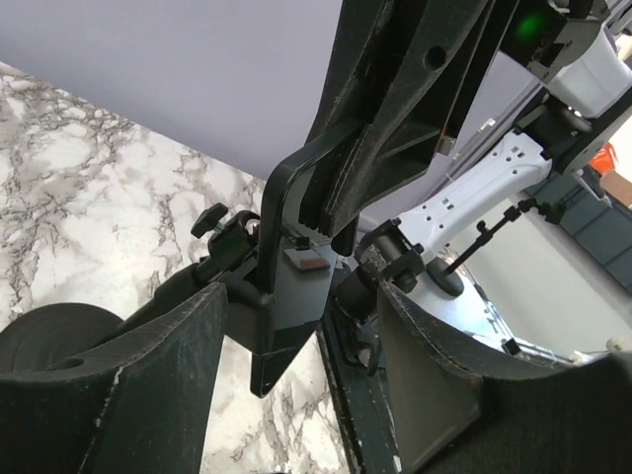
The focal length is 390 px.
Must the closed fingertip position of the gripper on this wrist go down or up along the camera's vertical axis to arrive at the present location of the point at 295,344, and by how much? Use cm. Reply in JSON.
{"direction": "down", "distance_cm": 3.4}

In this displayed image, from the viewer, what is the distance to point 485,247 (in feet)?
8.77

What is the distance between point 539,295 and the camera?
231.3 centimetres

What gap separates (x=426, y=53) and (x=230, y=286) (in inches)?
4.67

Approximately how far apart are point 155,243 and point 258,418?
0.22 meters

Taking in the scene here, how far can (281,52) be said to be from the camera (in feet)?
1.97

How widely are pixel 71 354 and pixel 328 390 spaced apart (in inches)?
10.55

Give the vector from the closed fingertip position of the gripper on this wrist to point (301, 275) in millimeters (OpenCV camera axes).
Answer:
(-1, -4, 29)

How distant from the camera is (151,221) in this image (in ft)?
1.52

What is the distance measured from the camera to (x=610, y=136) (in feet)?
1.44

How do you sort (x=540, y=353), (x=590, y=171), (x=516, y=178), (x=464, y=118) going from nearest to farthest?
(x=464, y=118) < (x=516, y=178) < (x=590, y=171) < (x=540, y=353)

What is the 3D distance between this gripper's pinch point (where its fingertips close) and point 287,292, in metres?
0.02

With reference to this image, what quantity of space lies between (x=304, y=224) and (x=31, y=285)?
0.947ft

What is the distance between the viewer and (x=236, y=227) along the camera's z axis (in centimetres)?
20.0

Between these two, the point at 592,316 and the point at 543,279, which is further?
the point at 543,279

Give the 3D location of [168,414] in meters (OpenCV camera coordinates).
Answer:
(-0.034, 0.039, 0.086)

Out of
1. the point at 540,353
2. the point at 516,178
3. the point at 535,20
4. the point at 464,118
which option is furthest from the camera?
the point at 540,353

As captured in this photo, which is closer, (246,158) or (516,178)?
(516,178)

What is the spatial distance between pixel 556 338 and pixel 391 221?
2.18m

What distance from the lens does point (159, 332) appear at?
0.09 meters

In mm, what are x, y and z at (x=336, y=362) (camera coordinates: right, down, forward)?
(21, 150, 478)

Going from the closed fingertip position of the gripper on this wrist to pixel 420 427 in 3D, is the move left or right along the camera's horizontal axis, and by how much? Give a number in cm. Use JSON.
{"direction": "right", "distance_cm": 2.8}

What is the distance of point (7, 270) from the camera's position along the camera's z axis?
1.052ft

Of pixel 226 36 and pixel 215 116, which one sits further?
pixel 215 116

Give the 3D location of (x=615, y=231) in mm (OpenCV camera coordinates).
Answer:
(1628, -57, 2101)

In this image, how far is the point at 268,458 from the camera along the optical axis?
0.34 metres

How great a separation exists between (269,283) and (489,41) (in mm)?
146
